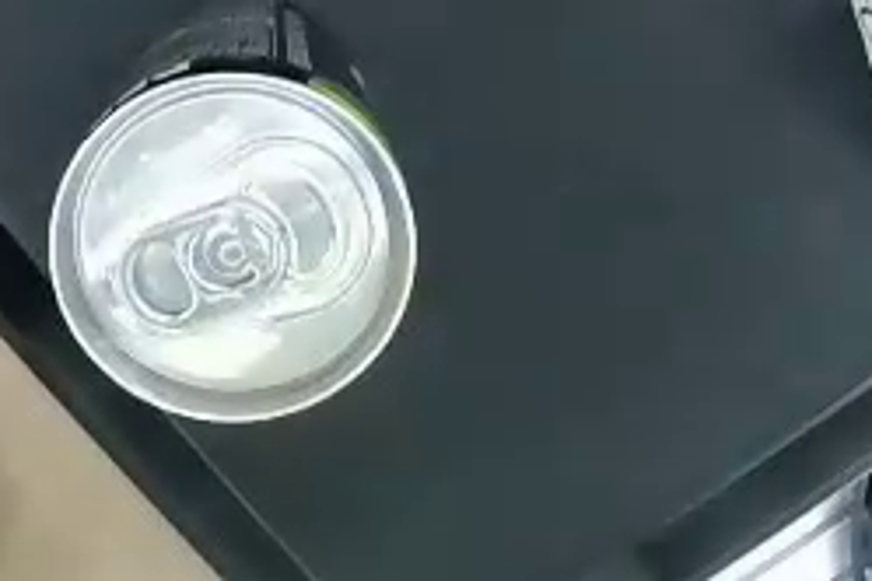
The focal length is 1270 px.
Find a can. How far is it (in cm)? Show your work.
Pixel: (232, 225)
Endpoints: (117, 105), (372, 360)
Size in pixels = sqrt((372 - 117)**2 + (360 - 105)**2) = 361 px
Physical size ~ 5.1 cm
Distance from the camera = focal length * physical size / size in pixels = 1270 * 5.1 / 361 = 17.9 cm
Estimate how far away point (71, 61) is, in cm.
27.8
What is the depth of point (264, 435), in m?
0.317
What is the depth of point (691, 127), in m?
0.294
